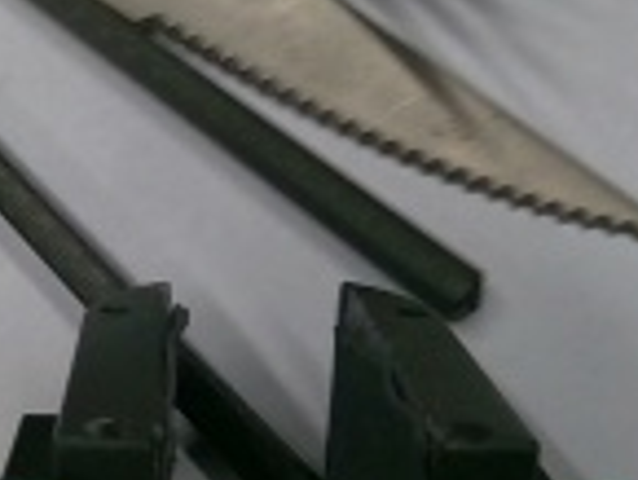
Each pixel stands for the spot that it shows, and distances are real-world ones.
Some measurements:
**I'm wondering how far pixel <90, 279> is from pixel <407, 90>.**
4.7 cm

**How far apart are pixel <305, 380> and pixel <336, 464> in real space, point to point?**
1.9 cm

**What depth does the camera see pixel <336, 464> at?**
9.8 cm

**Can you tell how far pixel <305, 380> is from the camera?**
11.5 cm

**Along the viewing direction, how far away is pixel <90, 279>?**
11.7 cm

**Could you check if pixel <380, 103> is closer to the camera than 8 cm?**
nope

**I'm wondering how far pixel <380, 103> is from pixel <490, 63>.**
1.7 cm

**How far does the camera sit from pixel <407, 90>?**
12.7 cm

